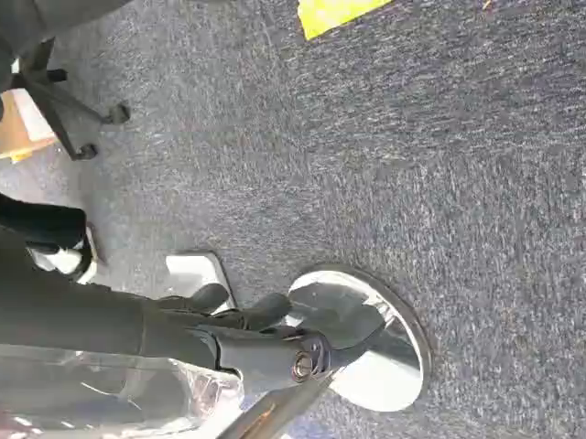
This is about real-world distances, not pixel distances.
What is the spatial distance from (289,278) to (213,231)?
0.267 m

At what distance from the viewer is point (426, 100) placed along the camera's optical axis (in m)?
0.590

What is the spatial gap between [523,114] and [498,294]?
0.269m

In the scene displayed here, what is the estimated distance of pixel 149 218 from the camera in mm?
1272

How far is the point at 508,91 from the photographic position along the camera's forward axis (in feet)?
1.722

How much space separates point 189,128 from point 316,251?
0.448 metres

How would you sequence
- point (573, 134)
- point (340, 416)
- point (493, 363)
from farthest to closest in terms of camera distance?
point (340, 416) > point (493, 363) > point (573, 134)

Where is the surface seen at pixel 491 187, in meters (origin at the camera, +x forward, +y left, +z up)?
(0.579, -0.277, 0.046)

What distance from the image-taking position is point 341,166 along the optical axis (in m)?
0.723

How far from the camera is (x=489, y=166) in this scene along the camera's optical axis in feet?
1.874

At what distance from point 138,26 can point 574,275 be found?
1.035 metres

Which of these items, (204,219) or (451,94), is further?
(204,219)

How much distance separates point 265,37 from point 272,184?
11.38 inches

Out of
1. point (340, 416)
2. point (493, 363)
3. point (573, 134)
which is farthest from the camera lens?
point (340, 416)

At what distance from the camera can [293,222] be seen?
85.0 centimetres

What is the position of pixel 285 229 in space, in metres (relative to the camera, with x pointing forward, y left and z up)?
(0.873, 0.019, -0.021)

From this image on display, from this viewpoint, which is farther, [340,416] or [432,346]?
[340,416]

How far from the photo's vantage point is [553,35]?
479 mm

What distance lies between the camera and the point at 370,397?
847 mm

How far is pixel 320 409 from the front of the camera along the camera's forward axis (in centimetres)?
98.8

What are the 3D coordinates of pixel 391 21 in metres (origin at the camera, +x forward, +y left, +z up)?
(0.582, -0.140, 0.285)

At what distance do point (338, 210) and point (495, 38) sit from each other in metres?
0.364
